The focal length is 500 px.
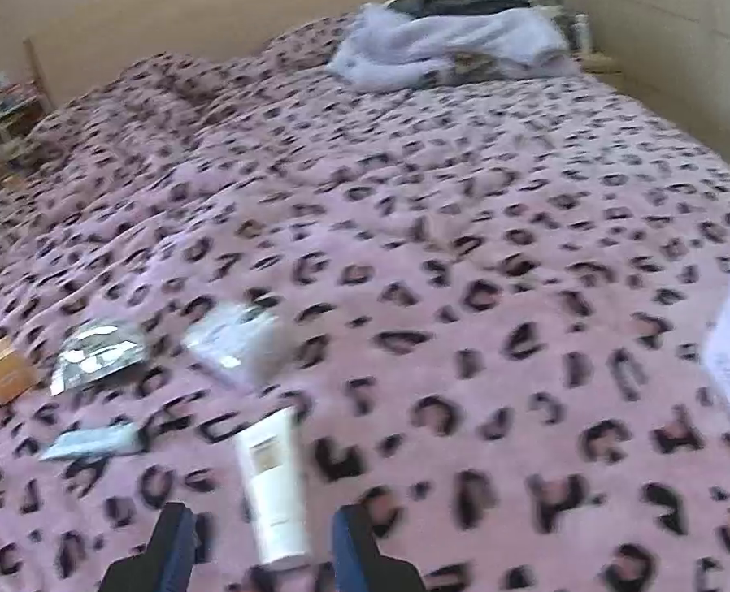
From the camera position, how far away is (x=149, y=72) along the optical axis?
3.666ft

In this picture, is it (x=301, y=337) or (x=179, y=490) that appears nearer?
(x=179, y=490)

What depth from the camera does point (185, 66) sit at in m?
1.12

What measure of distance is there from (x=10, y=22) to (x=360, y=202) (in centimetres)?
183.4

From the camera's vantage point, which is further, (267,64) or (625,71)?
(625,71)

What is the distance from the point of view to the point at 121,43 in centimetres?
151.9

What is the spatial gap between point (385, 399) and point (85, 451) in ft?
0.82

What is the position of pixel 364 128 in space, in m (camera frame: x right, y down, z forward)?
(0.009, -0.296, 0.852)

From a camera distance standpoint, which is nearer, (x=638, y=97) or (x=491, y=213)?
(x=491, y=213)

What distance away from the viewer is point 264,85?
1.09 metres

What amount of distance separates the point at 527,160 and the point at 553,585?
53.5 cm

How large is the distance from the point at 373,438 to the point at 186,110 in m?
0.99

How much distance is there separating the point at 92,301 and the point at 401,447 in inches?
16.99

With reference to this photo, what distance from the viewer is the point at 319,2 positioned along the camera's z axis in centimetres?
157.7

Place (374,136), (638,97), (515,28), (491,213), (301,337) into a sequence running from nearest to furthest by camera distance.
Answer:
(301,337) < (491,213) < (374,136) < (515,28) < (638,97)

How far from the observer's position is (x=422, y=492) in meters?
0.29

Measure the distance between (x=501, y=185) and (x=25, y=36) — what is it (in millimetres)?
1882

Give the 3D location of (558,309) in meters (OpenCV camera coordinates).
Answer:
(0.160, 0.006, 0.390)

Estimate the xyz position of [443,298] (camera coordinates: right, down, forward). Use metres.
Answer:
(0.067, 0.001, 0.424)

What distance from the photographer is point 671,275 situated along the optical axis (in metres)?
0.41

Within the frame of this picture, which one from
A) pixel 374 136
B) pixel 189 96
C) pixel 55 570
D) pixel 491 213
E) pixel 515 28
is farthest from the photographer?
pixel 189 96

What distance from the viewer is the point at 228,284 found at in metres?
0.50

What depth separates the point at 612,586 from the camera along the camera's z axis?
0.742 feet
